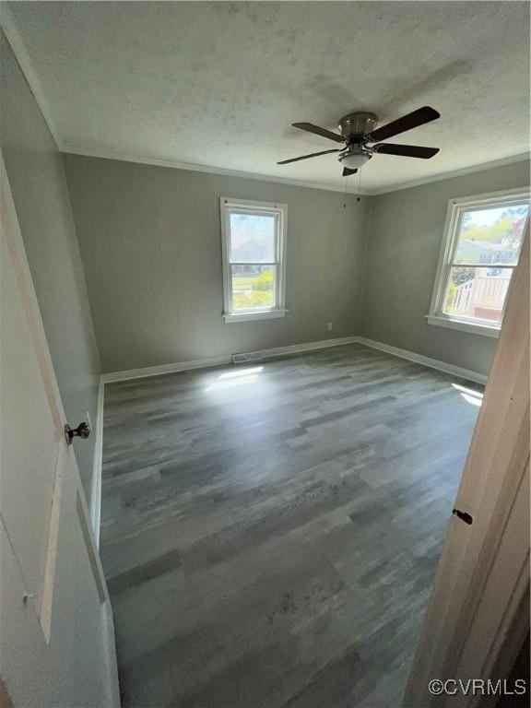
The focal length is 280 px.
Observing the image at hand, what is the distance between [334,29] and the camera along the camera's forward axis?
4.31 feet

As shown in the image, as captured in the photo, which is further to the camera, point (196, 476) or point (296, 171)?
point (296, 171)

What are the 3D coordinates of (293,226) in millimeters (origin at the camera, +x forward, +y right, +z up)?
(3998, 399, 1814)

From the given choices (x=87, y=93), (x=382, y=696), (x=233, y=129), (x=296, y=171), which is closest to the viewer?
(x=382, y=696)

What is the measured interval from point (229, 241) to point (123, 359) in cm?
198

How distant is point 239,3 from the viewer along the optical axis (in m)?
1.18

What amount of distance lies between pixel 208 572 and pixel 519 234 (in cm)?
424

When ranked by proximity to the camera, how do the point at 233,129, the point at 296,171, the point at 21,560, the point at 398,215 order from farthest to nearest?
the point at 398,215 > the point at 296,171 > the point at 233,129 > the point at 21,560

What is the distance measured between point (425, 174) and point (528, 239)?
4.00 meters

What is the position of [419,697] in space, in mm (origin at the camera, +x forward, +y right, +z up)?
(848, 465, -1035)

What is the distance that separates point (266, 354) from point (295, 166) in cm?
244

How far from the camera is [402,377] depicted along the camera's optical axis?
3.65m

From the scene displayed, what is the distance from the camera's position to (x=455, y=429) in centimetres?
254

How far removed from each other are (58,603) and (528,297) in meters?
1.05

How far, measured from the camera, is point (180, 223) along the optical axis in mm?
3307

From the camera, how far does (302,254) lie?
4.20 meters

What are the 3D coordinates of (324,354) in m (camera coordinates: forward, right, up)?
(4.48, 0.93, -0.01)

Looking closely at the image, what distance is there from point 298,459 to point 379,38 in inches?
98.1

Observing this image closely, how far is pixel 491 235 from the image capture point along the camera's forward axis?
3238 mm

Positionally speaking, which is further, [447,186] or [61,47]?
[447,186]

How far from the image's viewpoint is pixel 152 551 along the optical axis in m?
1.47

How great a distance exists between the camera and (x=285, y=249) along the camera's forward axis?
4.01 m

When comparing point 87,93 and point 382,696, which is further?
point 87,93
